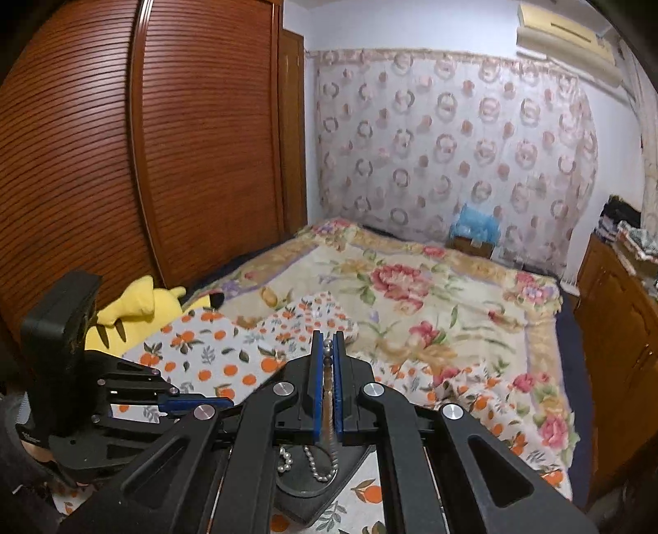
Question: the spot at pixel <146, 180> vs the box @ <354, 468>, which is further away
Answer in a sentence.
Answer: Of the spot at pixel <146, 180> and the box @ <354, 468>, the one farther from the camera is the spot at pixel <146, 180>.

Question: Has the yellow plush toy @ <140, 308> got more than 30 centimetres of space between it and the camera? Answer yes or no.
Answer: yes

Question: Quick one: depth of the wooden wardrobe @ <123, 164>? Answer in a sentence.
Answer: Measured from the camera, the wooden wardrobe @ <123, 164> is 58.6 centimetres away.

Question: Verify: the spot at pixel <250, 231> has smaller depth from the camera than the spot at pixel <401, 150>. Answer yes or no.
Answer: yes

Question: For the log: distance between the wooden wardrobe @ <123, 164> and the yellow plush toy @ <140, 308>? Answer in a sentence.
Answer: The segment joining the wooden wardrobe @ <123, 164> and the yellow plush toy @ <140, 308> has a length of 50.2 centimetres.

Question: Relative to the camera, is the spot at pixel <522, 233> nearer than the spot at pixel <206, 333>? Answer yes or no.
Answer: no

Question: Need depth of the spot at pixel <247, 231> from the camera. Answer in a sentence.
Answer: Seen from the camera, the spot at pixel <247, 231> lies at a depth of 116.9 centimetres.

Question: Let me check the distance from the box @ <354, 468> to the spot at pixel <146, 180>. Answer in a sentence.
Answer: Going straight from the box @ <354, 468> to the spot at pixel <146, 180> covers 94.8 centimetres.

